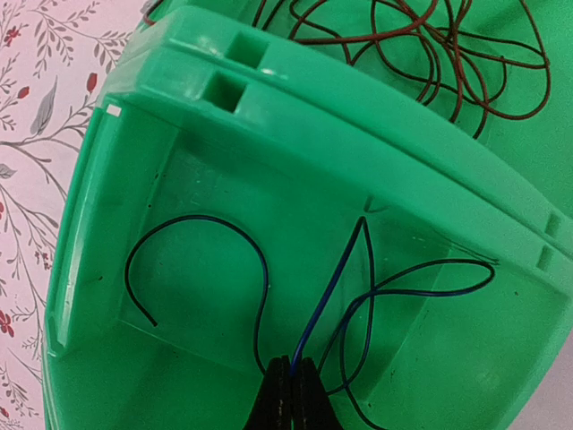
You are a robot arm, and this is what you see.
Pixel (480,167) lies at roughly 0.056 m from the camera.
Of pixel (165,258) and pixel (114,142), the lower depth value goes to pixel (114,142).
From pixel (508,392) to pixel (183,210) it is 0.146 m.
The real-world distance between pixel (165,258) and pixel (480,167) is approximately 0.126 m.
